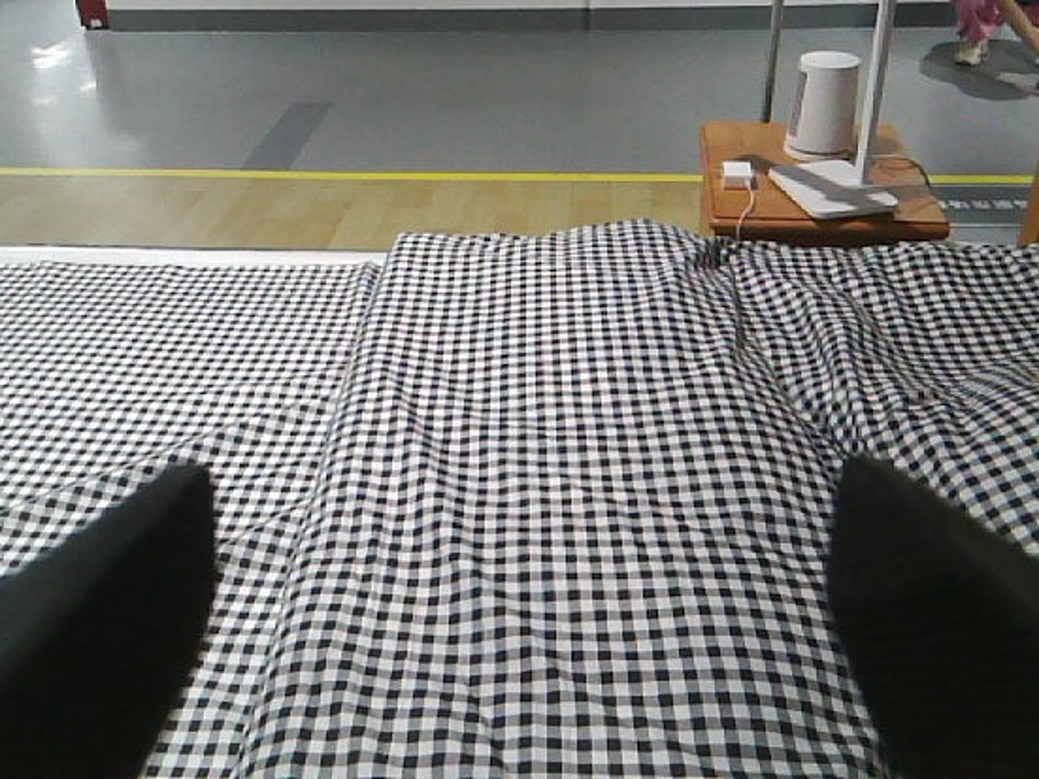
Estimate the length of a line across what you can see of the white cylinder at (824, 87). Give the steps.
True span ~ 19.7 cm
Edges: (818, 154), (828, 51)
Apparent span = sqrt((828 - 818)**2 + (154 - 51)**2) = 103 px
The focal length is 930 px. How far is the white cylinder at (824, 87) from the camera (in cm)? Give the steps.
Depth = focal length * true span / apparent span = 930 * 19.7 / 103 = 177.9 cm
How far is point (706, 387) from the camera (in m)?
1.05
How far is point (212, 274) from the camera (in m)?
1.52
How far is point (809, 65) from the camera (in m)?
1.76
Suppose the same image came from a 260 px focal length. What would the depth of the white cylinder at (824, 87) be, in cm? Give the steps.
Depth = focal length * true span / apparent span = 260 * 19.7 / 103 = 49.7 cm
